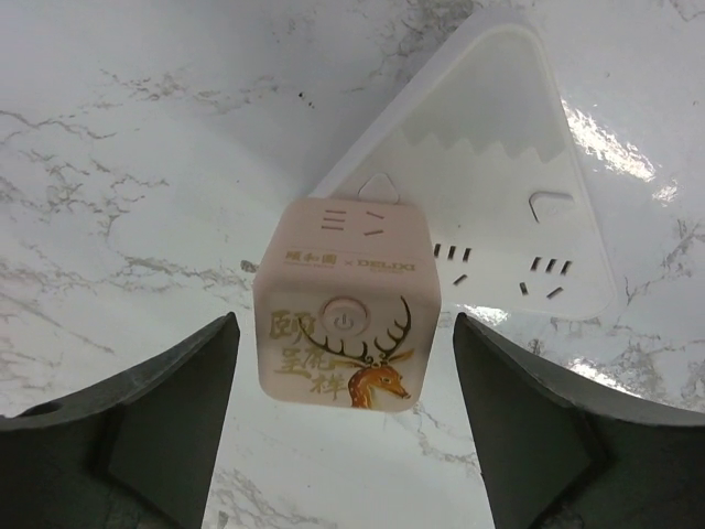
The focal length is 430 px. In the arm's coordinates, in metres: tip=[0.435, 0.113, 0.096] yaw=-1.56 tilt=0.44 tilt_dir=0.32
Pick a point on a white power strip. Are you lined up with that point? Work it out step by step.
White power strip: pixel (474, 148)
Where the gripper would land: (344, 325)
Offset right in the picture ≈ 0.042 m
Offset up in the picture ≈ 0.054 m
Picture right, in the arm's axes = (cos(yaw), sin(yaw)) = (cos(-1.56), sin(-1.56)) = (0.011, -1.000)
Picture up, in the arm's axes = (-sin(yaw), cos(yaw)) = (1.000, 0.011)
Move = offset right · picture right + offset up · picture up = 0.042 · (0.011, -1.000) + 0.054 · (1.000, 0.011) = (0.054, -0.041) m
New position = tip + move = (0.435, 0.113) + (0.054, -0.041) = (0.489, 0.072) m
Distance to move = √(0.054² + (-0.041)²) = 0.068 m
Lined up (within 0.02 m)? 0.068 ≥ 0.02, so no
